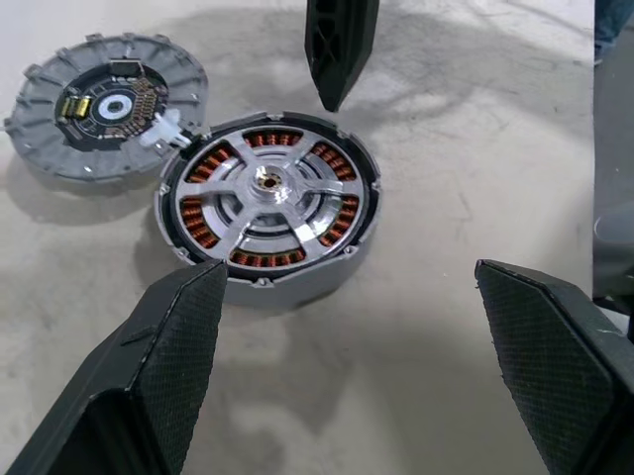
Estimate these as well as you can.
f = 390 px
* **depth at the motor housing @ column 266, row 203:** 6.0 in
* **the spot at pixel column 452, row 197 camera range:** 7.2 in
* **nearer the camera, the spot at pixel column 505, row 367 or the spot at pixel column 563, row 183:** the spot at pixel column 505, row 367
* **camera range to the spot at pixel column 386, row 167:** 7.6 in
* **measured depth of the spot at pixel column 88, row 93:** 7.4 in
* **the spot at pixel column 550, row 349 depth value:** 2.8 in
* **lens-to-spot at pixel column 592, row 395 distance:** 2.4 in
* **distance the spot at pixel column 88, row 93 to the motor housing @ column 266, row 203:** 4.4 in
